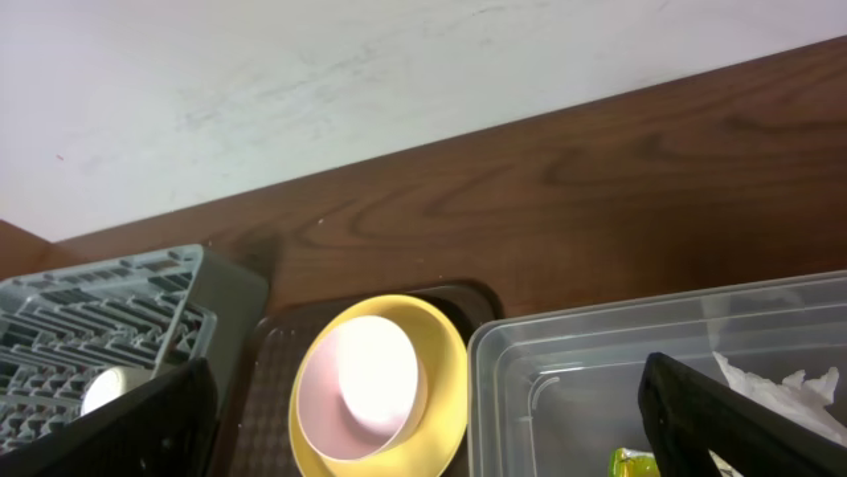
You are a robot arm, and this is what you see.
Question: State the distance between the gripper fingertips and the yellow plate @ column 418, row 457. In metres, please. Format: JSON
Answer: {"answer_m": 0.287}

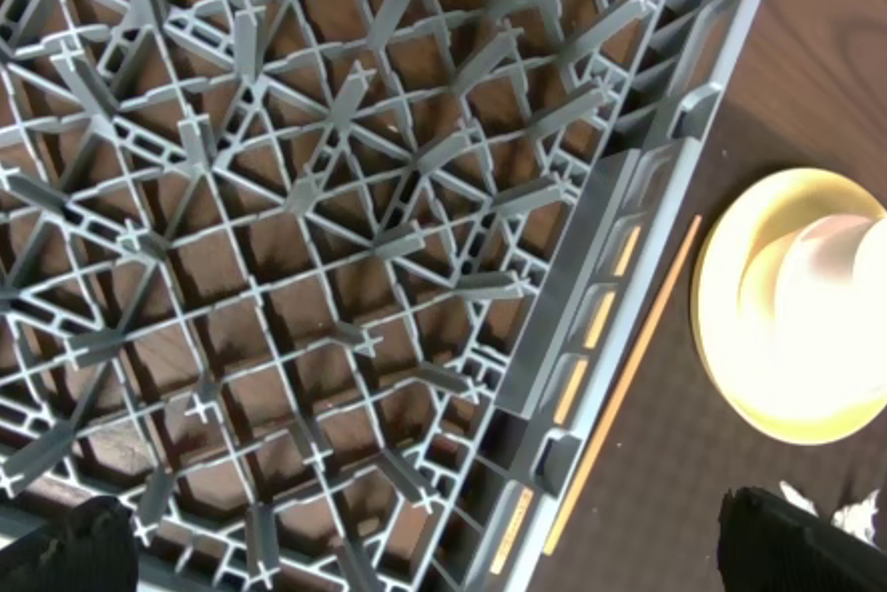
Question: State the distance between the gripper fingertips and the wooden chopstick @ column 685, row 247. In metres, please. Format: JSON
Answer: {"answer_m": 0.383}

